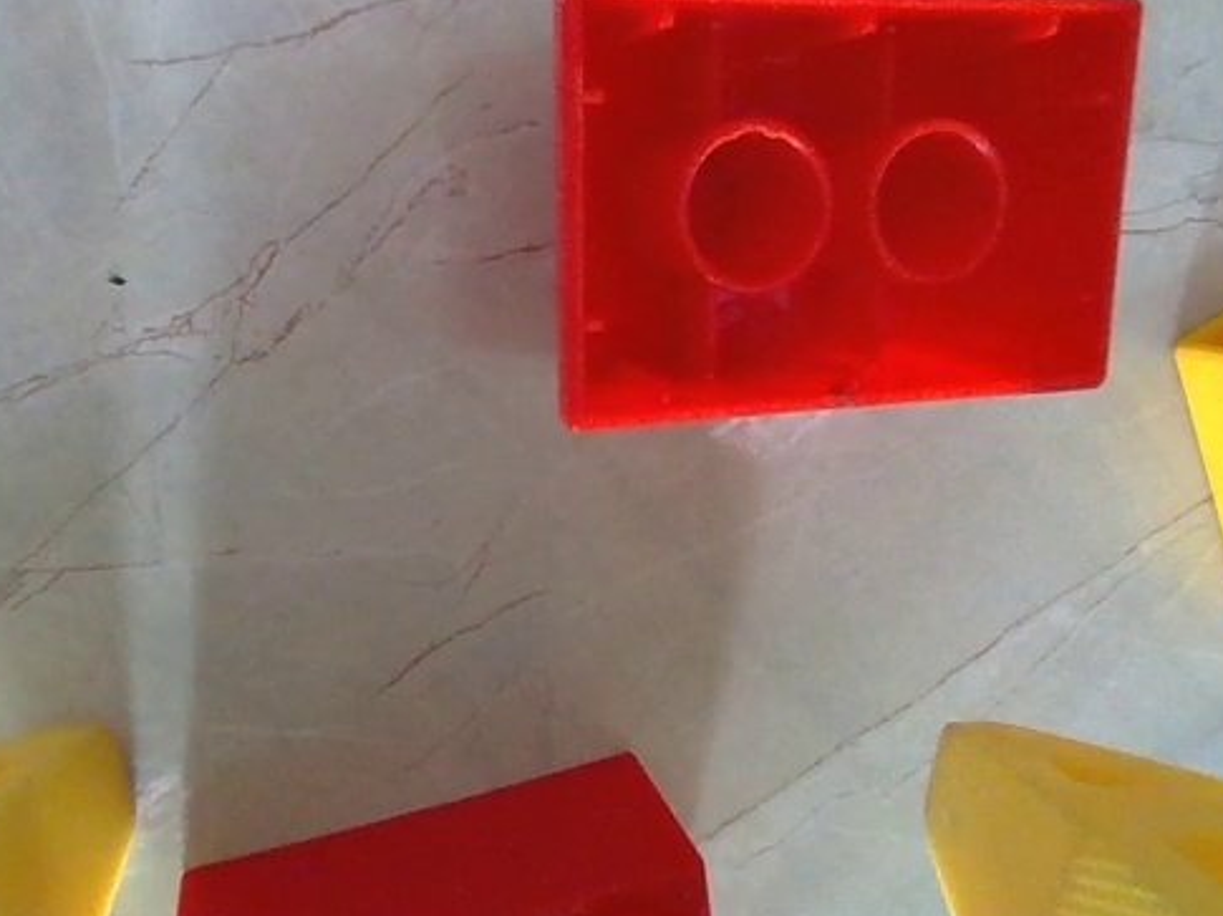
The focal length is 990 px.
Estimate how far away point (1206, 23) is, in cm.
10.7
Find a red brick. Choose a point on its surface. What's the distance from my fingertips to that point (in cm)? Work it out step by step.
Where the fingertips would meet: pixel (525, 776), depth ≈ 9.3 cm
Red brick: pixel (445, 904), depth ≈ 8.8 cm
Forward = object depth − fingertip depth = 8.8 − 9.3 = -0.5 cm
Right of the fingertips ≈ -0.7 cm
Down from the fingertips ≈ 1.0 cm
Straight-line distance = √(forward² + right² + down²) = √((-0.5)² + (-0.7)² + 1.0²) = 1.3 cm
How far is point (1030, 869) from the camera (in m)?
0.077
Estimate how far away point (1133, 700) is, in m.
0.123
